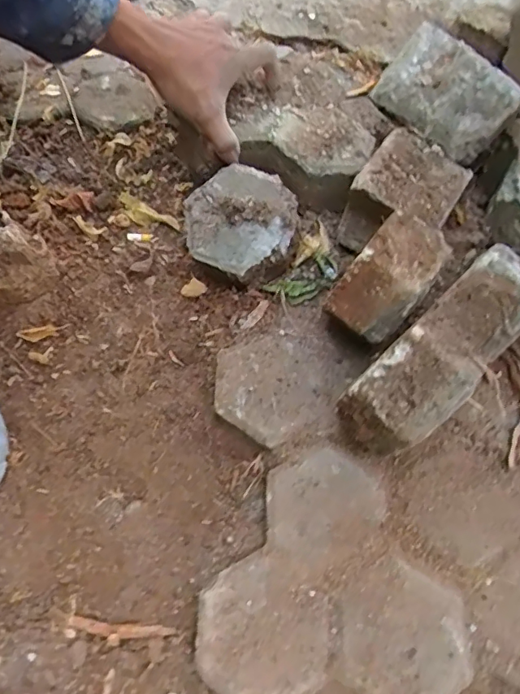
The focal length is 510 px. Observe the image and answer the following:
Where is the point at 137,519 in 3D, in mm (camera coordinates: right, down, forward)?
(-103, 145, 426)

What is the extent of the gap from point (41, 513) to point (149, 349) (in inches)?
6.58

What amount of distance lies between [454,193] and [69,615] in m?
0.480

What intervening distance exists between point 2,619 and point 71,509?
0.293ft

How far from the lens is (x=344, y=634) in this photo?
0.361 m

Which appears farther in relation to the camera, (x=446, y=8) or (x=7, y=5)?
(x=446, y=8)

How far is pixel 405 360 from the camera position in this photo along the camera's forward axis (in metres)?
0.346

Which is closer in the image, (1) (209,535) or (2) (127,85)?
(1) (209,535)

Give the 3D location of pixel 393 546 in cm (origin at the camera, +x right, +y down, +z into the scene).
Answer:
(10.2, 15.3, 38.9)

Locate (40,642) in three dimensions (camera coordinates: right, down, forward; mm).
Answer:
(-160, 216, 370)

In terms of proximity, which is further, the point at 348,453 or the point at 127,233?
the point at 127,233

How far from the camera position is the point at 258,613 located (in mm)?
364

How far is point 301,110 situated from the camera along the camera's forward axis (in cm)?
52.5

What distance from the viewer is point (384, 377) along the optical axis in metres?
0.347

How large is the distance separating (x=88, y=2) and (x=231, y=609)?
46.1 cm

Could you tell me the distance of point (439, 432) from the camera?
1.430 feet

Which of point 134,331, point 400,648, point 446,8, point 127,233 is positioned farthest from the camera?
point 446,8

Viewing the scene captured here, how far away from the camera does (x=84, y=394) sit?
46.4 centimetres

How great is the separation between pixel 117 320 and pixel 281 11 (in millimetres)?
510

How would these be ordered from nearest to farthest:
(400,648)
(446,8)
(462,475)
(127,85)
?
(400,648)
(462,475)
(127,85)
(446,8)

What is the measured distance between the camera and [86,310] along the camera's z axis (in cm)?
48.1

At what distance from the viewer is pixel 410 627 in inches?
14.29

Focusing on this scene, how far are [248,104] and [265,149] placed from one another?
1.95 inches
